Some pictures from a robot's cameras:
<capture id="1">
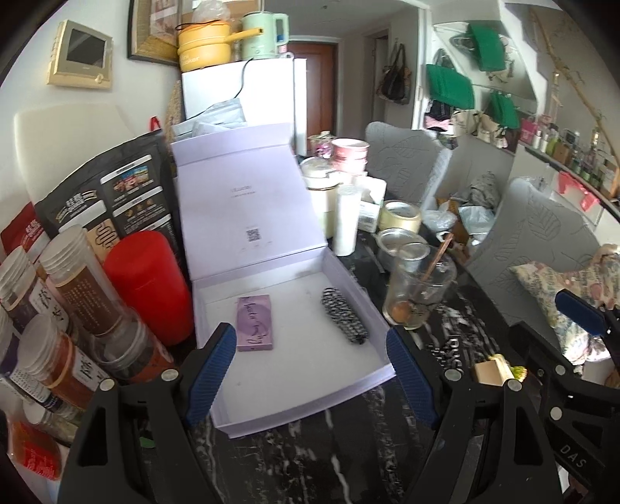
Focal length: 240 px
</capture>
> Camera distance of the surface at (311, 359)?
approx. 29.8 cm
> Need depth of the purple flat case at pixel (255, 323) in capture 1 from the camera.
approx. 32.2 cm
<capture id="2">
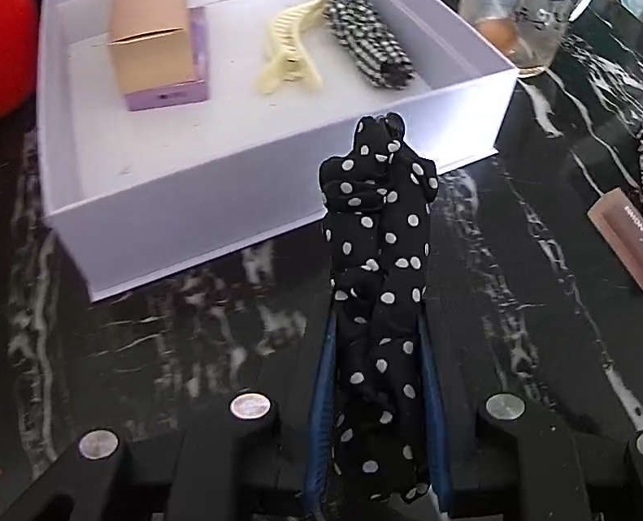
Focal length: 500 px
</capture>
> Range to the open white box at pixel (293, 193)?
approx. 21.6 cm
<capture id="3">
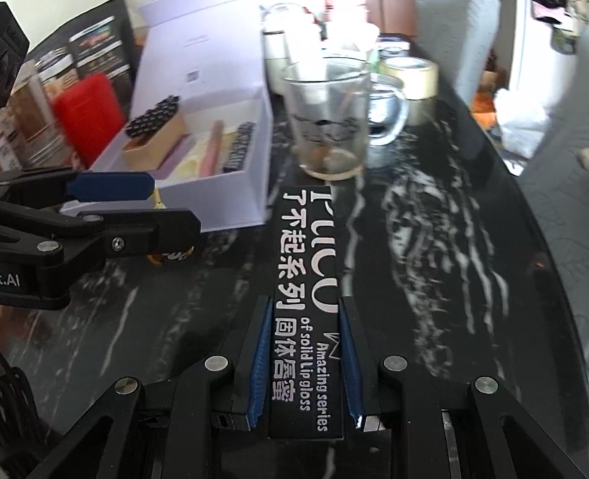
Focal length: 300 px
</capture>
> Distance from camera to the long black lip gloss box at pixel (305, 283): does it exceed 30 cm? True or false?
false
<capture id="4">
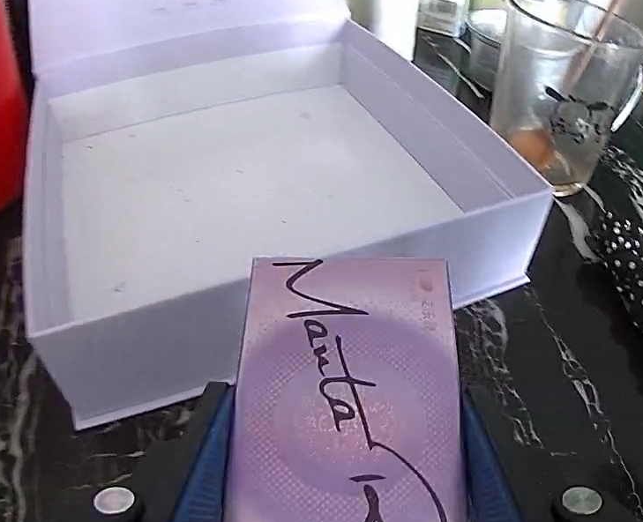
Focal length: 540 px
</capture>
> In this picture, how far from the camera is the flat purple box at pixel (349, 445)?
approx. 10.6 cm
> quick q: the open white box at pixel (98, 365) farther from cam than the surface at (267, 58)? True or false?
false
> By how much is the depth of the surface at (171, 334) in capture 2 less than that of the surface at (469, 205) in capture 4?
8.4 cm
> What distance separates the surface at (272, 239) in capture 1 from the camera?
approx. 37.3 cm
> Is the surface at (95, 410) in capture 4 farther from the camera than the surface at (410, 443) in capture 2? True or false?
true
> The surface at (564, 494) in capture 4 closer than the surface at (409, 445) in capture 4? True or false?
true
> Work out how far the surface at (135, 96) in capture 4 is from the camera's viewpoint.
approx. 34.1 cm
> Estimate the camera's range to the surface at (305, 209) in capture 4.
approx. 29.4 cm
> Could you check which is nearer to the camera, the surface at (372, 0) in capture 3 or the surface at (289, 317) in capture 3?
the surface at (289, 317) in capture 3
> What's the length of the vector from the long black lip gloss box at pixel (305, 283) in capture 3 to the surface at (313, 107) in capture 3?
approx. 17.7 cm
